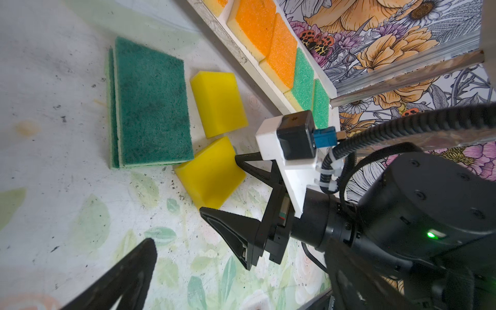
Query: Looking from the camera, where would a wedge on the dark green sponge located at (154, 136) stop it from drifting sideways into the orange sponge located at (278, 65), left or right? Format: JSON
Result: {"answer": "right"}
Query: If the right side of the image is trimmed away right up to the gripper, is the dark green sponge located at (154, 136) removed? Format: JSON
Result: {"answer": "no"}
